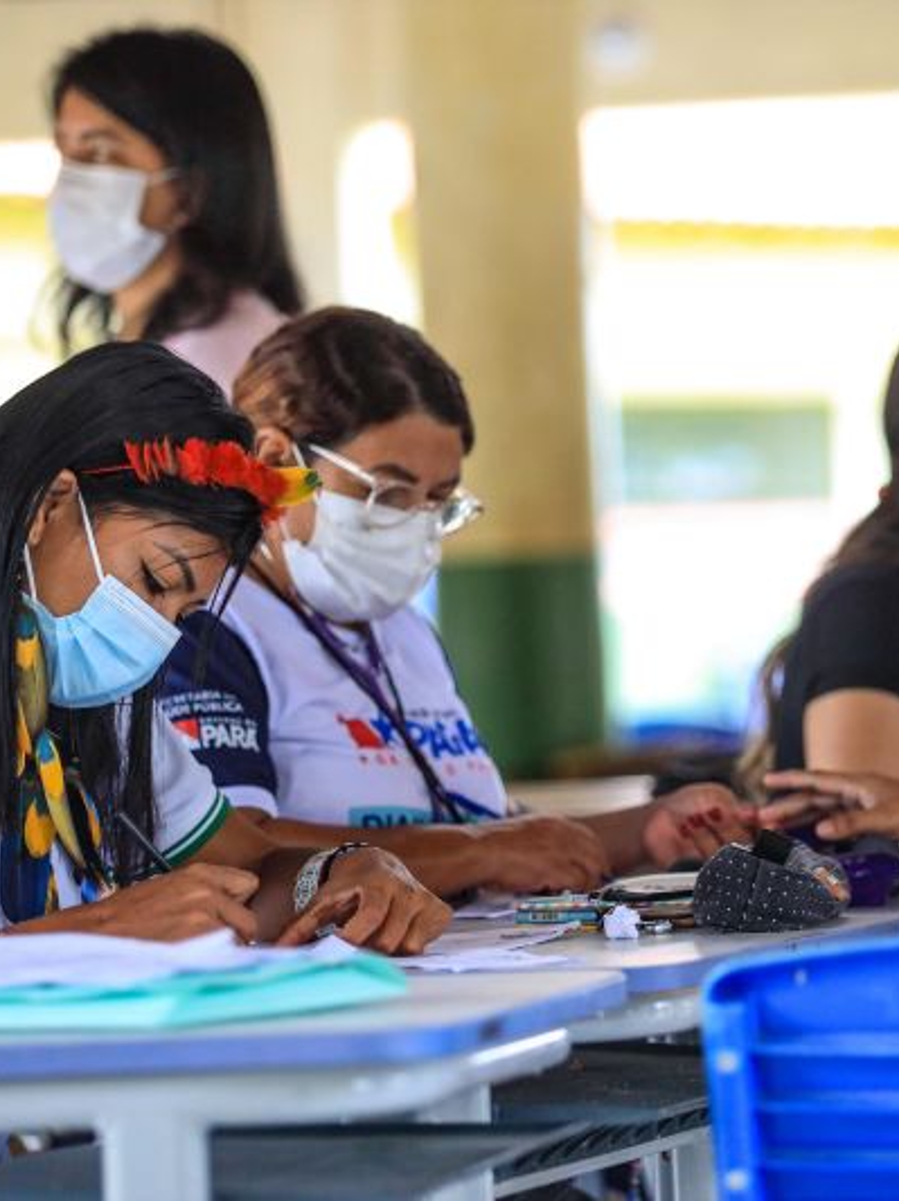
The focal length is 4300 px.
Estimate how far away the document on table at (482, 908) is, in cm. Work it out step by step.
Edges: (456, 907), (515, 908)
Real size ≈ 6.6 cm
Apparent size = √((515 - 456)² + (908 - 907)²) = 59 px
Depth = focal length · real size / apparent size = 4300 · 6.6 / 59 = 481.0 cm
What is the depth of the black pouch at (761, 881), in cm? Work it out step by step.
Edges: (693, 890), (846, 884)
Real size ≈ 14.7 cm
Apparent size = √((846 - 693)² + (890 - 884)²) = 153 px
Depth = focal length · real size / apparent size = 4300 · 14.7 / 153 = 413.1 cm
